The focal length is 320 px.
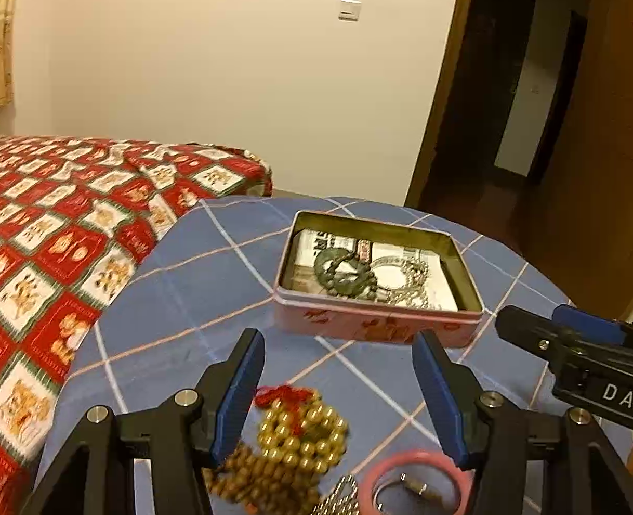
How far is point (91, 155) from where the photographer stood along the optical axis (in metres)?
0.596

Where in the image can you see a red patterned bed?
(21, 248)

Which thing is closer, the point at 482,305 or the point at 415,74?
the point at 482,305

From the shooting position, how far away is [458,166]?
113.44 inches

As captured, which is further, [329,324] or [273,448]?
[329,324]

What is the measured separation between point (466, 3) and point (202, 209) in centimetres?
138.7

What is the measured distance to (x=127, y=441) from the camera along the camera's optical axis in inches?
2.53

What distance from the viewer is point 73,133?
1.563 m

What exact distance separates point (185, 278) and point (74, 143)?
0.727 m

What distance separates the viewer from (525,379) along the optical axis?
10.08 inches

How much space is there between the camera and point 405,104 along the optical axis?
127.0cm

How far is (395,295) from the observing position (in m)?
0.339

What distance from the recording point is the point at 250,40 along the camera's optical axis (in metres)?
1.198

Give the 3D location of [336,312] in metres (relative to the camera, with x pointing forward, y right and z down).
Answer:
(0.271, 0.017, 0.047)

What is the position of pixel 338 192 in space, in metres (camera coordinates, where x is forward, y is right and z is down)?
(1.581, 0.109, -0.327)

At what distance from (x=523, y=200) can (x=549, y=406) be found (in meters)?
3.072

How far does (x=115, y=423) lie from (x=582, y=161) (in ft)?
5.863

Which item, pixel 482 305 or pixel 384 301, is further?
pixel 384 301
